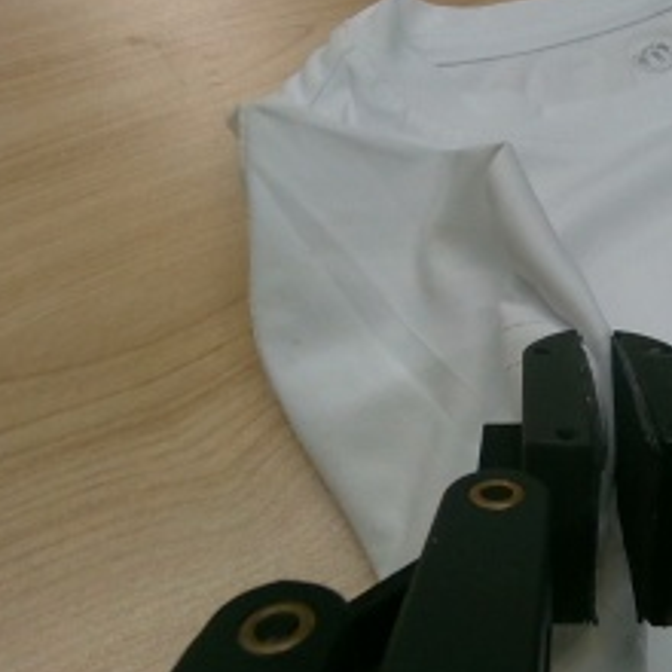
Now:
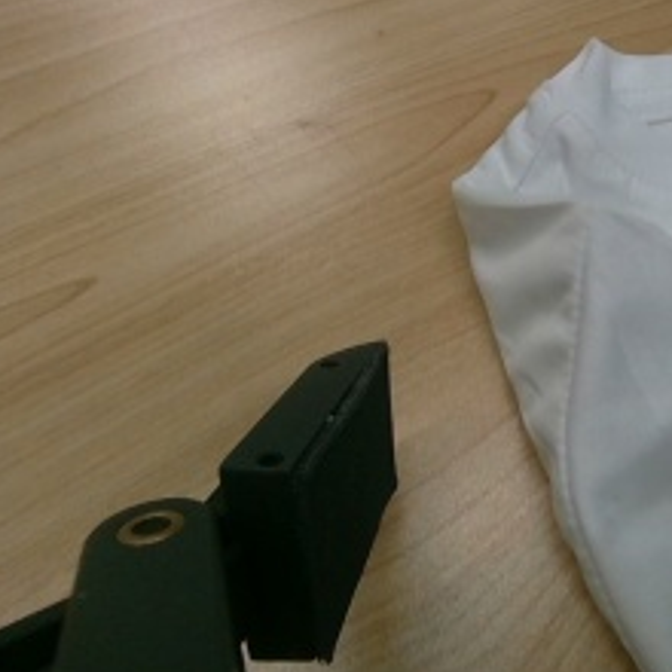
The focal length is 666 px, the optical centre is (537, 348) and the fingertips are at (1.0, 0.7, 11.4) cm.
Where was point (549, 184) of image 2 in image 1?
[336, 106]
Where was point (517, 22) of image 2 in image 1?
out of view
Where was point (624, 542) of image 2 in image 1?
[301, 369]
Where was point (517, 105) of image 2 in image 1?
[323, 39]
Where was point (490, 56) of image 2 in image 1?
out of view
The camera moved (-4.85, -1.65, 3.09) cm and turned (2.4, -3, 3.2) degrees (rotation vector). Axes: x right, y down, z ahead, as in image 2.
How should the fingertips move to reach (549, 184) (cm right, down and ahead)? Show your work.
Same point in image 1: (336, 106)
Lens distortion: small
With the camera's turn undone = (336, 106) rotated by (-2.4, 3, -3.2) degrees = (364, 151)
Parallax in x = 364 - 549 = -185 px
Pixels from centre = 364 - 537 = -173 px
Depth = (focal length * move right - pixels from centre * move ahead) / parallax = (666 * (-4.85) - (-173) * 3.09) / (-185) = (-3230.1 - (-534.57)) / (-185) = -2695.53 / (-185) = 14.6 cm
Right of the camera = (x - centre x) * depth / focal length = (549 - 537) * 14.6 / 666 = 0.3 cm
Down from the camera = (y - centre y) * depth / focal length = (184 - 348) * 14.6 / 666 = -3.6 cm
Offset = (right, down, depth) - fingertips = (0.3, -3.6, 14.6) - (1.0, 0.7, 11.4) = (-0.7, -4.3, 3.2) cm
If I closed now, would that point be between the fingertips? no
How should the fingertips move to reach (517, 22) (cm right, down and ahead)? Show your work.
Same point in image 1: out of view, so can't triangulate
Estimated depth: about 18.0 cm
Right of the camera = (x - centre x) * depth / focal length = (517 - 537) * 18.0 / 666 = -0.5 cm
Down from the camera = (y - centre y) * depth / focal length = (22 - 348) * 18.0 / 666 = -8.8 cm
Offset = (right, down, depth) - fingertips = (-0.5, -8.8, 18.0) - (1.0, 0.7, 11.4) = (-1.5, -9.5, 6.6) cm
If I closed now, would that point be between the fingertips? no
